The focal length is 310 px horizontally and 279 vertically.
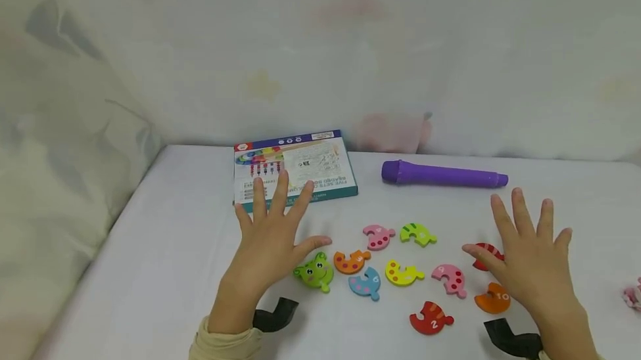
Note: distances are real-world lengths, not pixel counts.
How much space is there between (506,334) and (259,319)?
296 millimetres

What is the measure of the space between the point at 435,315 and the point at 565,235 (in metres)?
0.213

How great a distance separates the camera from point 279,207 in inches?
16.15

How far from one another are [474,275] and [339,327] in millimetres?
230

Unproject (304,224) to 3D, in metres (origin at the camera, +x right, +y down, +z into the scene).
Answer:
(-0.029, 0.091, 0.569)

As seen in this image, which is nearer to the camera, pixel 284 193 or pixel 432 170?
pixel 284 193

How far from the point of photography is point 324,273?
19.06 inches

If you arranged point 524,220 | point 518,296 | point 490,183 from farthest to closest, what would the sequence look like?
point 490,183
point 524,220
point 518,296

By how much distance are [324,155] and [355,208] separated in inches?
5.33

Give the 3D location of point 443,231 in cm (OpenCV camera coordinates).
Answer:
(21.7, 9.9, 52.0)

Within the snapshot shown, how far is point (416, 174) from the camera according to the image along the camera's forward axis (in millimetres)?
569

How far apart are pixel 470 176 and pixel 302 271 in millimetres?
361

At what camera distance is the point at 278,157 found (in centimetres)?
63.3

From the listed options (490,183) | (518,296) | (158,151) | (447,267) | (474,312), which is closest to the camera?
(518,296)

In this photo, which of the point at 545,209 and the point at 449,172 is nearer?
the point at 545,209

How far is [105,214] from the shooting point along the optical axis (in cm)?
59.4

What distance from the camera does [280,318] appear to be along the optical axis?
38.1 cm

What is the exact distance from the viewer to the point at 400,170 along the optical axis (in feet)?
1.878

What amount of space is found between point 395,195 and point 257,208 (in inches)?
10.76

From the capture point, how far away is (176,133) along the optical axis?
0.693 metres

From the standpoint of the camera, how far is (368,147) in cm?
68.1

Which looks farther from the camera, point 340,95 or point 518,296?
point 340,95

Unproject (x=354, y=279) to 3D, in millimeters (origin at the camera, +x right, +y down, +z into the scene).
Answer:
(53, 174, 474)
